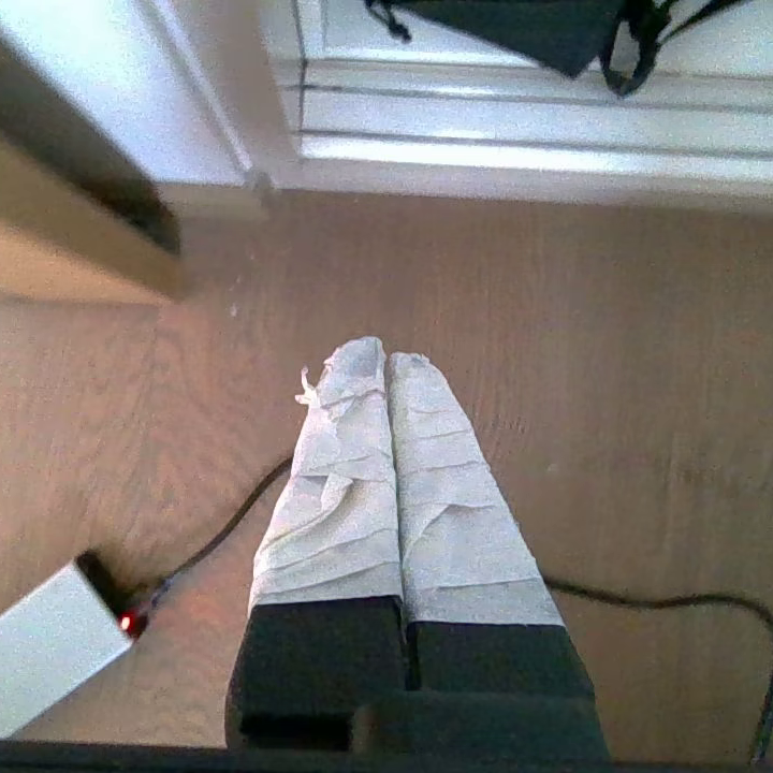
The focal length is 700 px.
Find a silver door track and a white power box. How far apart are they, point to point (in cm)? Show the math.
Silver door track: pixel (591, 117), depth: about 62.8 cm
White power box: pixel (22, 655), depth: about 67.3 cm
Difference in the image plane: about 73.7 cm
Depth difference = 67.3 - 62.8 = 4.5 cm
Total distance = sqrt(difference in the image plane^2 + depth difference^2) = sqrt(73.7^2 + 4.5^2) = 73.8 cm
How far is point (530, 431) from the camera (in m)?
0.698
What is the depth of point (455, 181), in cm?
67.8
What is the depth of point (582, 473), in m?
0.696
